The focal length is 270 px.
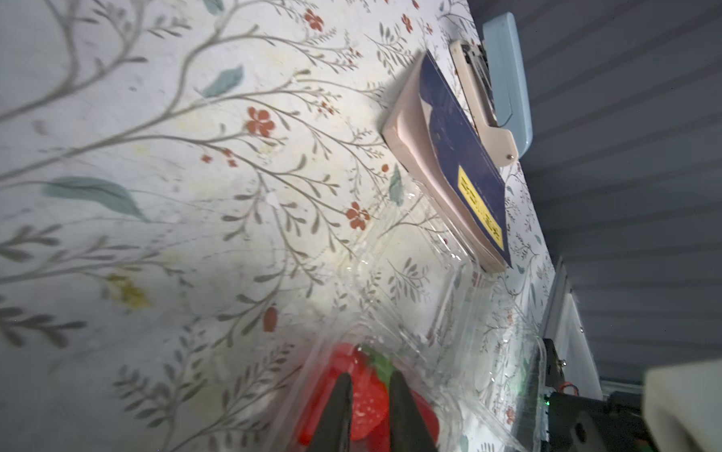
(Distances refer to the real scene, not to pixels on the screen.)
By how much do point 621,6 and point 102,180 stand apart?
0.576m

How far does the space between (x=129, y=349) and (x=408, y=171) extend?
7.64 inches

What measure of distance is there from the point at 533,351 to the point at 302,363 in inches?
12.78

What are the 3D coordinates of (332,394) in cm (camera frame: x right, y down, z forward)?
(-0.8, 4.8, 8.1)

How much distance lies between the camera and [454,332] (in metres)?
0.225

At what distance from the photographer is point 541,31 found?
0.420 m

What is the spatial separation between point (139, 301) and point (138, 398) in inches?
1.21

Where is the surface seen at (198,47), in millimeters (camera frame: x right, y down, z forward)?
(-76, -78, 131)

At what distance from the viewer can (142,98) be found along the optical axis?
0.112 meters

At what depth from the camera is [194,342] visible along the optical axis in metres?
0.108

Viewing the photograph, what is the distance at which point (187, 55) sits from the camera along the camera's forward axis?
127mm

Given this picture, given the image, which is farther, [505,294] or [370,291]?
[505,294]

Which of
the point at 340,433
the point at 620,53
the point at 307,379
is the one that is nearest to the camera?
the point at 340,433

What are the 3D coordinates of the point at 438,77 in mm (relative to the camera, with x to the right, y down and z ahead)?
(78, -138, 270)

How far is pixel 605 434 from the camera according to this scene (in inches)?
4.32

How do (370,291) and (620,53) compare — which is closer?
(370,291)

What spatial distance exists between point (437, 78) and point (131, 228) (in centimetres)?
26.7

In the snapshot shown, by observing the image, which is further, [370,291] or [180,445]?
[370,291]

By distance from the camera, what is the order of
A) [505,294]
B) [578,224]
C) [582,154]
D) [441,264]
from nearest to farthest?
1. [441,264]
2. [505,294]
3. [582,154]
4. [578,224]

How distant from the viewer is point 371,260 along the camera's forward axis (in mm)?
179

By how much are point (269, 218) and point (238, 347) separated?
0.057m

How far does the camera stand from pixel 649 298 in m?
0.446

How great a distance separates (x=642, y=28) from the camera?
35.3 cm
